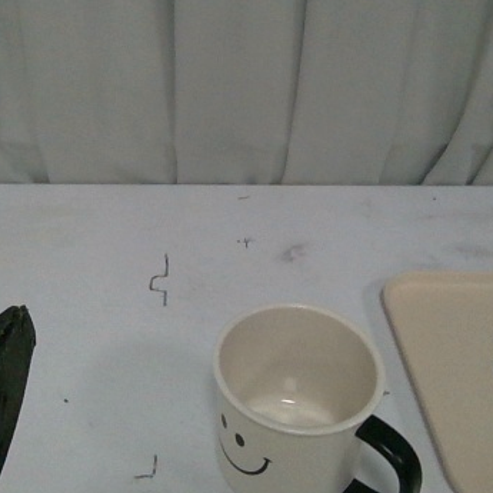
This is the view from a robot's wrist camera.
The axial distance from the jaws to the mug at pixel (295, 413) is 18 cm.
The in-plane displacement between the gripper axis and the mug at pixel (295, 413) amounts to 5 cm right and 25 cm down.
